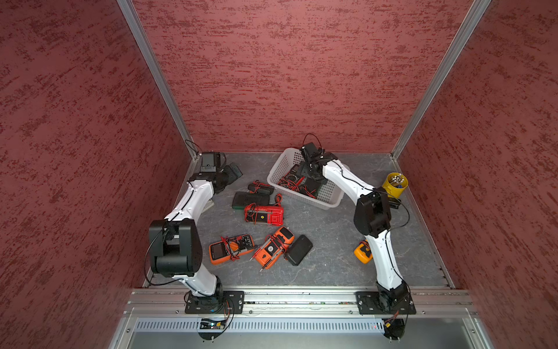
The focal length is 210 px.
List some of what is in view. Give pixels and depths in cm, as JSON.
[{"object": "black flat multimeter", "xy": [300, 248], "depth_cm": 85.6}, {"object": "orange grey multimeter", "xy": [224, 250], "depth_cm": 82.9}, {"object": "orange multimeter with probes", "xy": [274, 245], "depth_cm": 84.5}]
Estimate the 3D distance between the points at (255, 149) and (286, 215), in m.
0.472
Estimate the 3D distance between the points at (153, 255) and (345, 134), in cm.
102.6
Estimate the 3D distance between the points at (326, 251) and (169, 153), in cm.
85.4
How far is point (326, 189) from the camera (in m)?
1.068
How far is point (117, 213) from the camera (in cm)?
69.8
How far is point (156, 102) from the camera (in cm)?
91.6
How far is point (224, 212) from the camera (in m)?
0.988
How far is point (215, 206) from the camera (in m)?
1.022
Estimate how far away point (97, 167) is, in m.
0.628
